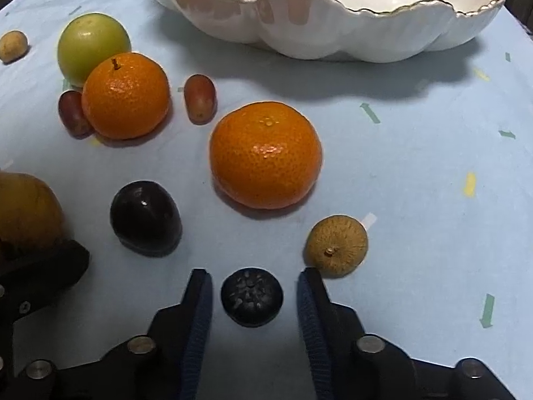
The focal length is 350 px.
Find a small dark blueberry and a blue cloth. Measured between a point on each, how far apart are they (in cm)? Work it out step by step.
Small dark blueberry: at (252, 297), depth ≈ 11.3 cm
Blue cloth: at (476, 251), depth ≈ 12.9 cm
Difference across the image ≈ 9.8 cm
Depth difference = 12.9 - 11.3 = 1.6 cm
Straight-line distance = sqrt(difference across the image^2 + depth difference^2) = sqrt(9.8^2 + 1.6^2) = 9.9 cm
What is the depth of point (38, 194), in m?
0.118
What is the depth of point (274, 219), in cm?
14.2
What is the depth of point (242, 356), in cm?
11.0
